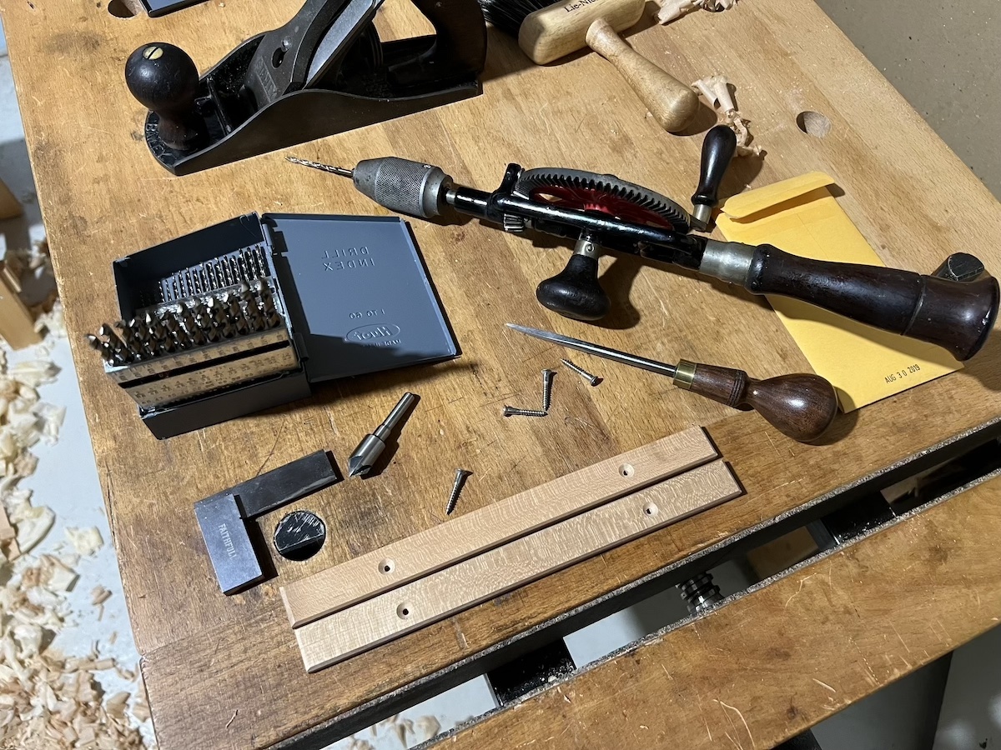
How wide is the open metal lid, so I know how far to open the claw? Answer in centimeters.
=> 9 centimeters
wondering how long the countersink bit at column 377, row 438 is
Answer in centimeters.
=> 5 centimeters
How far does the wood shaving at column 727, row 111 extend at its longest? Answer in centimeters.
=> 6 centimeters
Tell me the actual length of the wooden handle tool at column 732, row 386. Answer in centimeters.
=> 17 centimeters
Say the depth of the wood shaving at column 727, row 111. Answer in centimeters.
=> 65 centimeters
